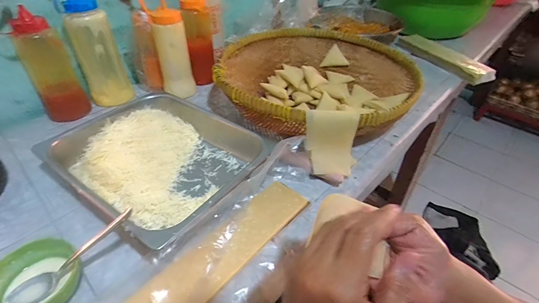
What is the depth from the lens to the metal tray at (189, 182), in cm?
51.7
